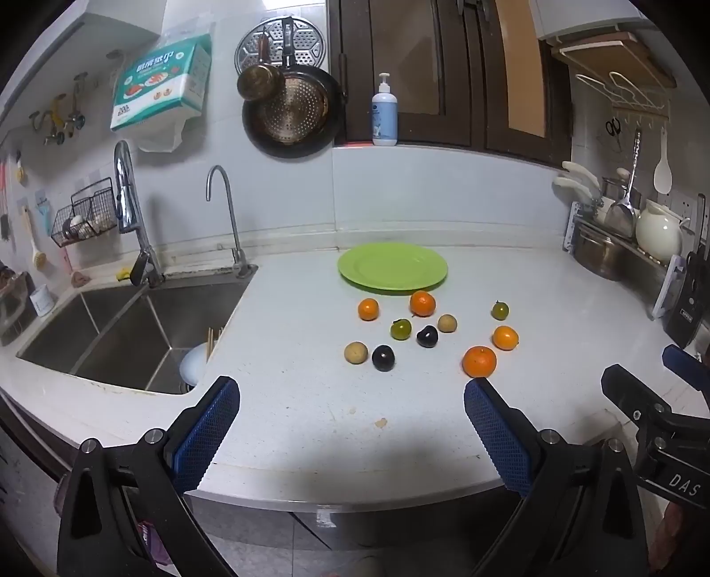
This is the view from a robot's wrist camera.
Q1. Estimate how far from the lens pixel <333, 223> is. Give it in meters. Format: JSON
A1. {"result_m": 0.642}

Q2. What's the as-the-crow-flies distance from pixel <452, 456> to pixel <279, 150> in meters? Format: JSON
A2. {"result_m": 0.619}

Q3. So how far is pixel <461, 287> from pixel <437, 405> in meters? Format: JSON
A3. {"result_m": 0.279}

Q4. Who's farther from the camera here, pixel <437, 405> or pixel <279, 150>? Format: JSON
A4. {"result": "pixel <279, 150>"}

Q5. What's nearer the camera in this picture, pixel <297, 437> or pixel <461, 287>? Format: JSON
A5. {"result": "pixel <297, 437>"}

Q6. How far off is pixel <449, 148> from whoever took this picture in meters? Format: JSON
A6. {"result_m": 0.561}

Q7. Measure how far pixel <449, 148> and pixel <333, 223> are from each other. Give it in meters. Format: JSON
A7. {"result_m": 0.347}

Q8. What's the depth to pixel <452, 456> in meters? Format: JSON
A8. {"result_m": 0.215}

